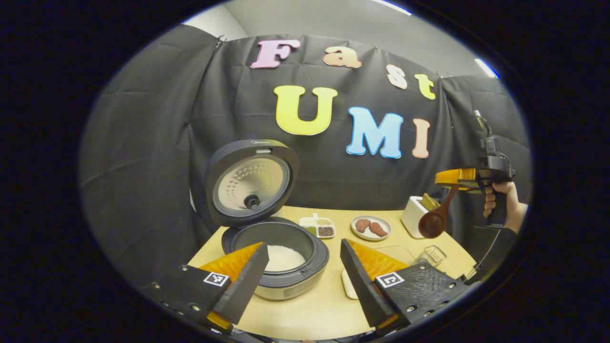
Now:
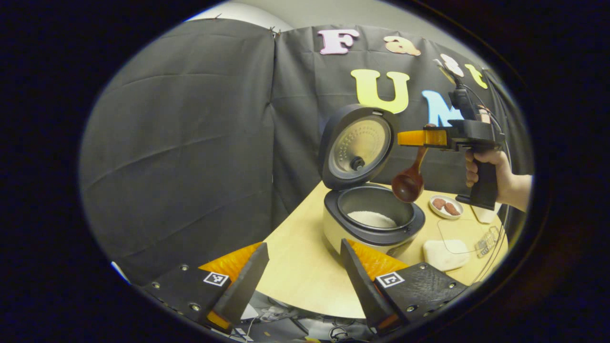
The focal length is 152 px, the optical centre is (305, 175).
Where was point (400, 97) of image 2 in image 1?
[321, 116]
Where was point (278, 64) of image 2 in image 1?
[206, 79]
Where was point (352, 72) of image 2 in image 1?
[276, 89]
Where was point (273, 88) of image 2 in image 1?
[195, 107]
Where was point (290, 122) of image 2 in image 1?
[205, 145]
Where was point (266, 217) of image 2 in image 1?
[191, 244]
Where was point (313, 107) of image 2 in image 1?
[228, 129]
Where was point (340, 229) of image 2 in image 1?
hidden
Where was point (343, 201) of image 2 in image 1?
[232, 240]
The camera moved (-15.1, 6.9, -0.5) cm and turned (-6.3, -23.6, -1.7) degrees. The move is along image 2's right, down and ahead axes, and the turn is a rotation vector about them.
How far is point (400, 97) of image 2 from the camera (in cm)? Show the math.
Match in image 1: (321, 116)
Lens distortion: too large to triangulate
Estimated depth ≈ 63.9 cm
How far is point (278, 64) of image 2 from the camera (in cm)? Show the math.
Match in image 1: (206, 79)
Lens distortion: too large to triangulate
Estimated depth ≈ 76.0 cm
